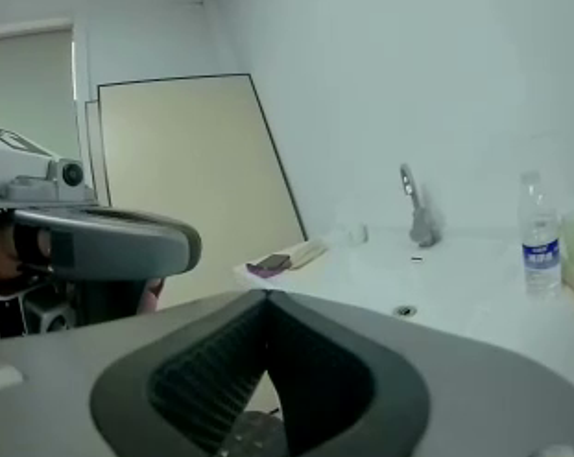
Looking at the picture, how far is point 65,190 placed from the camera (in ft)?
0.530

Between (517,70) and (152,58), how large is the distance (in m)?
2.058

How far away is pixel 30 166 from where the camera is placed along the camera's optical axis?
0.460ft

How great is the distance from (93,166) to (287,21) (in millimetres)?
1384

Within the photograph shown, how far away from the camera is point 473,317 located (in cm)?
60.3

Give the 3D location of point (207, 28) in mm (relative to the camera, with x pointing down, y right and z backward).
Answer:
(-1547, -634, -1750)

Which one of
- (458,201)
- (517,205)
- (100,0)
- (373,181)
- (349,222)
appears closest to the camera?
(517,205)

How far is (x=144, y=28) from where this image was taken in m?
1.551

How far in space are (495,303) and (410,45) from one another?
0.739 metres

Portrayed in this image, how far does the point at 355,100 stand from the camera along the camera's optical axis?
0.961 metres

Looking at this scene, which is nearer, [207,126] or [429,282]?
[429,282]

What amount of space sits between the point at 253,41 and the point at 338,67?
30.67 inches

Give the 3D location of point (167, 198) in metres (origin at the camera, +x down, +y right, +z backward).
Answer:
(-0.133, -0.589, -1.299)

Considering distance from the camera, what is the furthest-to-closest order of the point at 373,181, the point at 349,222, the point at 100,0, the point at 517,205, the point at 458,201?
the point at 100,0
the point at 349,222
the point at 373,181
the point at 458,201
the point at 517,205

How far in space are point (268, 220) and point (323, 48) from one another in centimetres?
91.1

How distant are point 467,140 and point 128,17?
231.1 cm

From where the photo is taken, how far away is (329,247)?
3.803ft

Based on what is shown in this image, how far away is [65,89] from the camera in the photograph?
4.779ft

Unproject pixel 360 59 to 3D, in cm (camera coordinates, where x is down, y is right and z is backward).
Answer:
(-59.9, 27.8, -86.2)

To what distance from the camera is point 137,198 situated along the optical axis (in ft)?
4.057

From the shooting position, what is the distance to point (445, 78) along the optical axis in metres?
0.648

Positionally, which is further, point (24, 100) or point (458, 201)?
point (24, 100)

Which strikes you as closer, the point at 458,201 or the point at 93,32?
the point at 458,201
